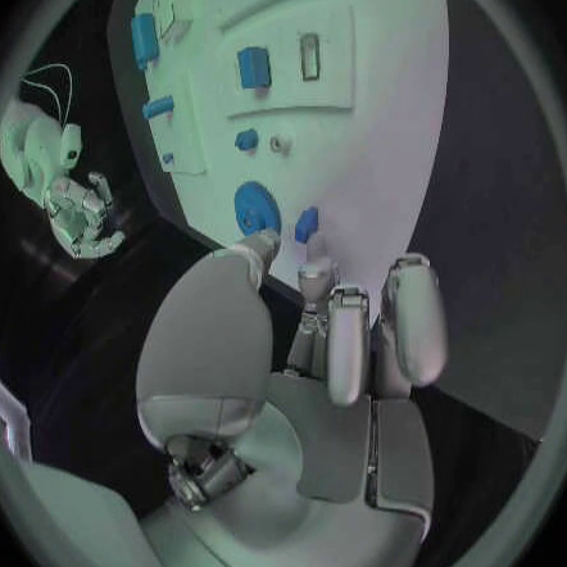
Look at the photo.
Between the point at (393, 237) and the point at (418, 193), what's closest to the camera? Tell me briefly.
The point at (418, 193) sits closer.

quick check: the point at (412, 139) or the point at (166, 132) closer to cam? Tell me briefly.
I'd say the point at (412, 139).

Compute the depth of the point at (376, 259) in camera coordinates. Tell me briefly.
I'd say 13.6 cm.

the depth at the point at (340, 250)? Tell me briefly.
Maybe 15.3 cm.

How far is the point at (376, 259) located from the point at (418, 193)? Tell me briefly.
That's roughly 5.9 cm.

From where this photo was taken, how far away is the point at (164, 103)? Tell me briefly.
That's 13.1 cm.

